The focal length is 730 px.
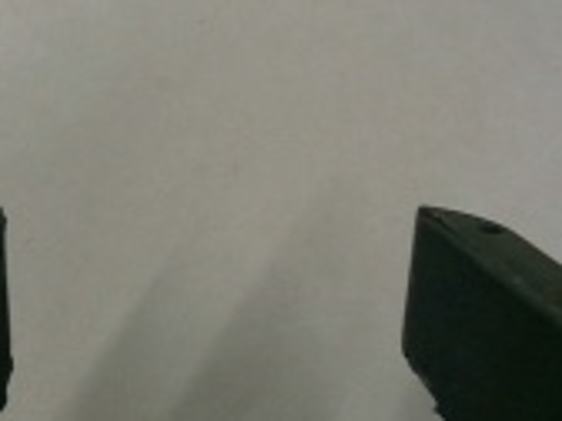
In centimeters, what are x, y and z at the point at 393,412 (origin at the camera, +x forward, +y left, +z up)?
(13.5, -1.9, -3.6)

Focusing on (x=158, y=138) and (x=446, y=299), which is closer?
(x=446, y=299)

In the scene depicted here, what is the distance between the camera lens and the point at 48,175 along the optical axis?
0.150 meters

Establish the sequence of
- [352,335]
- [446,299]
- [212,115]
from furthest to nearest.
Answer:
[212,115]
[352,335]
[446,299]

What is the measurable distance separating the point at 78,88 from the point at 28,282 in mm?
48

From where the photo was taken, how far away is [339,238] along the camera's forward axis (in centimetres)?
14.9

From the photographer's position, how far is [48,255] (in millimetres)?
142

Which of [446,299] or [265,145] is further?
[265,145]

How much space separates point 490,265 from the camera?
0.285 feet

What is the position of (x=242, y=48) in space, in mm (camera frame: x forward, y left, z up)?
(170, 10, 38)

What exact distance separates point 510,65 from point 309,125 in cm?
4.8

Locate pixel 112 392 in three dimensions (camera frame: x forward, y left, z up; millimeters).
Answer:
(131, 31, -34)

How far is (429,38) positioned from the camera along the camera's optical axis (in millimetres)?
176

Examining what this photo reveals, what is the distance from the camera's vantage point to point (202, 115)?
16.1cm

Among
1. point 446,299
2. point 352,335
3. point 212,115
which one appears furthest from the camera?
point 212,115

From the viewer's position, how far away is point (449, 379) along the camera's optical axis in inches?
3.74

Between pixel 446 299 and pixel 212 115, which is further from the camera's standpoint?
pixel 212 115

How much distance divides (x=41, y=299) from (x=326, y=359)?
5.6 cm

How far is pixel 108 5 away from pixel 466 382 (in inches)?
4.97

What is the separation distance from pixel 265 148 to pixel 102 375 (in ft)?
0.194

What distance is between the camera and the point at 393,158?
0.160 metres

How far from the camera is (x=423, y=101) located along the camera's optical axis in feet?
0.548
